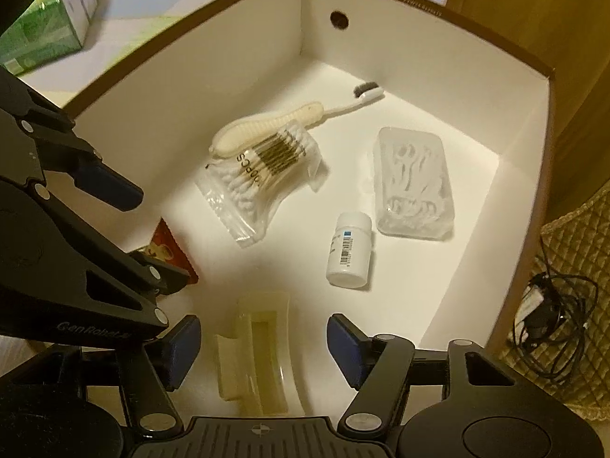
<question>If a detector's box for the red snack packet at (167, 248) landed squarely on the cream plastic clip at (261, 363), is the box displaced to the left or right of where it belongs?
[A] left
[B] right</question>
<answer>B</answer>
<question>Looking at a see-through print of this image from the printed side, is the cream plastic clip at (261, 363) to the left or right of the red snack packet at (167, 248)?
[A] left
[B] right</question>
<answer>B</answer>
